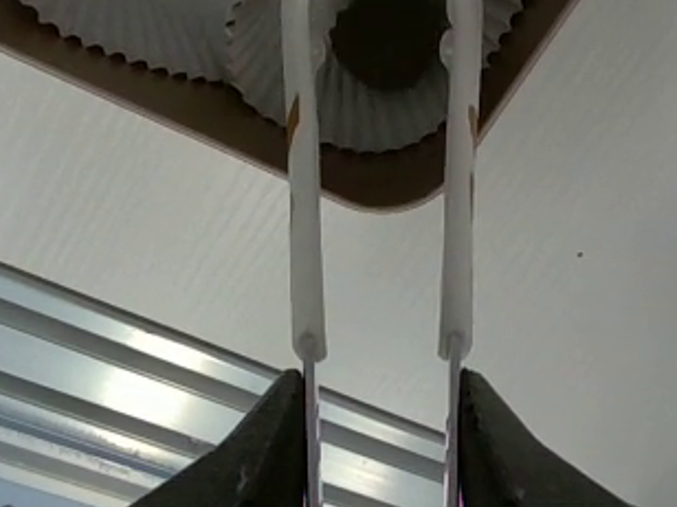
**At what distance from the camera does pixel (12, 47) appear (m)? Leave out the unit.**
0.184

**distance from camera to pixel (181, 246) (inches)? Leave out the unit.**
11.1

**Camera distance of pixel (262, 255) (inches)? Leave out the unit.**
11.2

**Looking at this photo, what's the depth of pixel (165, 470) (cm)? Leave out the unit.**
33.1

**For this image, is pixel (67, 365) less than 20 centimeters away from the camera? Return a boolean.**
False

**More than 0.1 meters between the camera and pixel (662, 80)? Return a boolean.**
True

